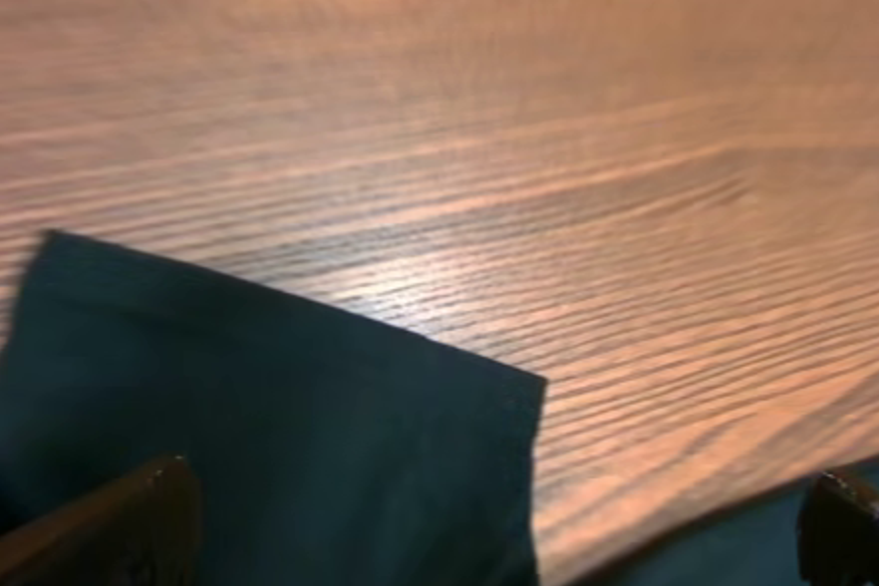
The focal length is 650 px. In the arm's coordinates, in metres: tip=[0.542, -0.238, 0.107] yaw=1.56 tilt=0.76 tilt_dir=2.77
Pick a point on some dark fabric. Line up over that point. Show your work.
Dark fabric: at (349, 431)
Going straight down, the gripper lands at: (385, 456)
Gap right in the picture ~ -0.011 m
Gap up in the picture ~ 0.007 m
Picture right, in the arm's axes = (cos(yaw), sin(yaw)) = (cos(1.56), sin(1.56)) = (0.011, 1.000)
Picture up, in the arm's axes = (-sin(yaw), cos(yaw)) = (-1.000, 0.011)
Move = gap right * picture right + gap up * picture up = -0.011 * (0.011, 1.000) + 0.007 * (-1.000, 0.011) = (-0.007, -0.011) m
New position = tip + move = (0.542, -0.238) + (-0.007, -0.011) = (0.535, -0.249) m
Length of the move = sqrt((-0.007)**2 + (-0.011)**2) = 0.013 m
Lined up already (within 0.02 m)? 0.013 < 0.02, so yes
